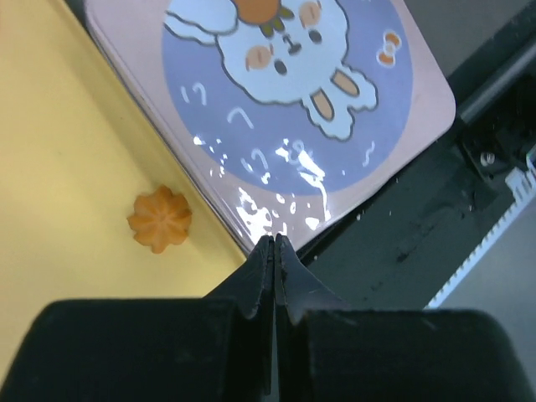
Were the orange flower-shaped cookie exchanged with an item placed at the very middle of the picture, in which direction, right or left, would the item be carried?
left

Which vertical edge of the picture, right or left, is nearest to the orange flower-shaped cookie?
left

